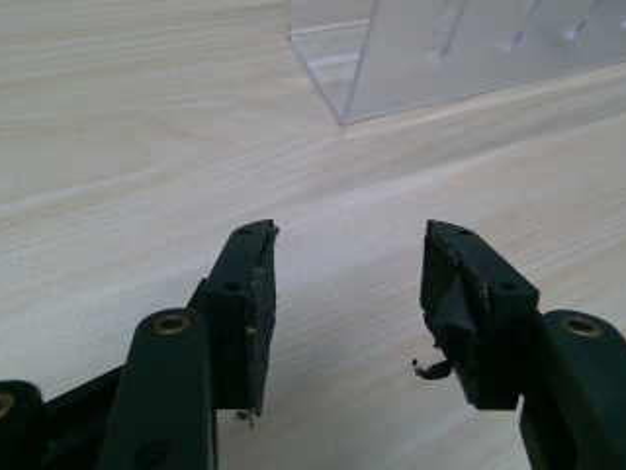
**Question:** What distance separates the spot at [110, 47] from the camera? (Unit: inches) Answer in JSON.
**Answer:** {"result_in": 7.6}

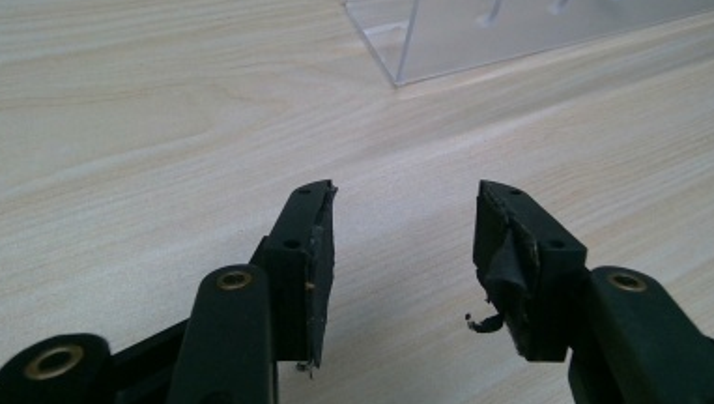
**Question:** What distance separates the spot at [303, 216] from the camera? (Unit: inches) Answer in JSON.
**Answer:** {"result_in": 3.4}

